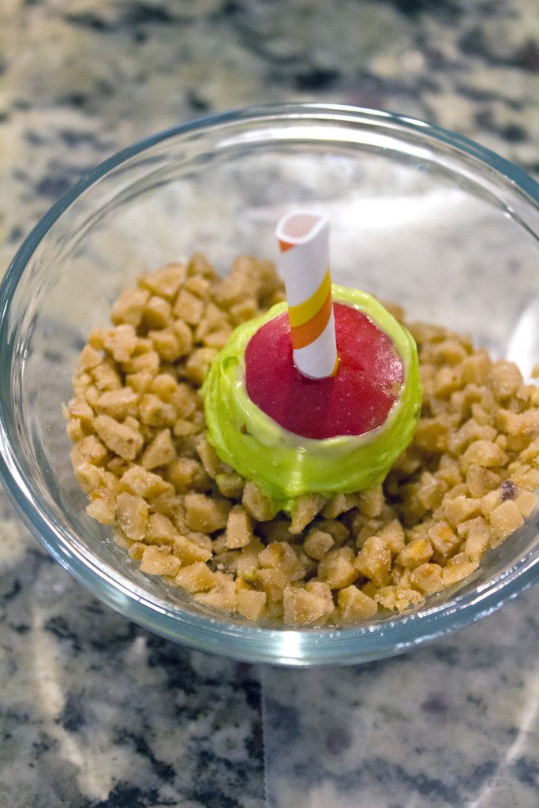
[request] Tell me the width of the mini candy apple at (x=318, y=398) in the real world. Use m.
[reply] 0.029 meters
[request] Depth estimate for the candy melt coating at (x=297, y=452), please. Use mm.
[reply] 174 millimeters
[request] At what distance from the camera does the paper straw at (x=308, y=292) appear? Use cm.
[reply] 15.7 centimeters
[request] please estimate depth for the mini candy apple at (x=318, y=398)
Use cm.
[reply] 17.4 centimeters
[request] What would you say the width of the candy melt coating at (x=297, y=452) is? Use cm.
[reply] 3.0 centimeters
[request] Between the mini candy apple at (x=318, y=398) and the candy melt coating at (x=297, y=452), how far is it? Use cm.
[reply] 0.8 centimeters
